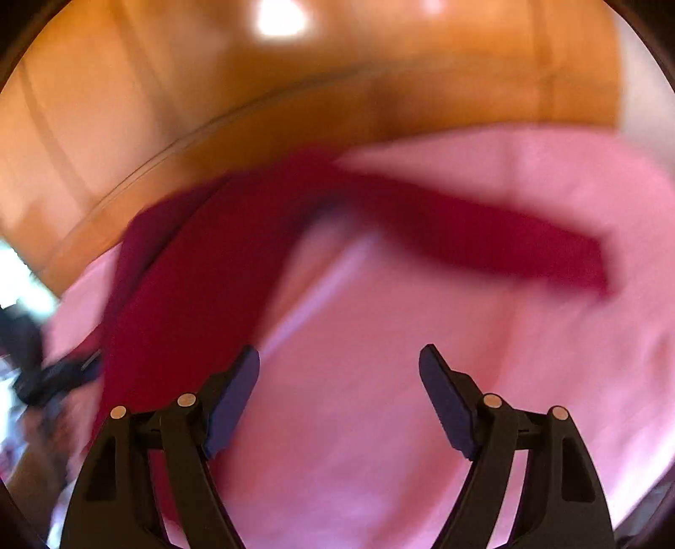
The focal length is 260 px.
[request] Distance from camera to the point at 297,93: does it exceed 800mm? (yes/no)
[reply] no
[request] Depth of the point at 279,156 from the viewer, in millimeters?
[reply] The point at 279,156 sits about 493mm away.
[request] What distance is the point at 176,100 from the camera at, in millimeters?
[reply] 352mm.
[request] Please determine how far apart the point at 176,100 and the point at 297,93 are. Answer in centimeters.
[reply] About 25cm.
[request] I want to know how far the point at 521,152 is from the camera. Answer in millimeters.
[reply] The depth is 356mm.
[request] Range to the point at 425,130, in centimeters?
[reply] It's roughly 46cm from the lens.
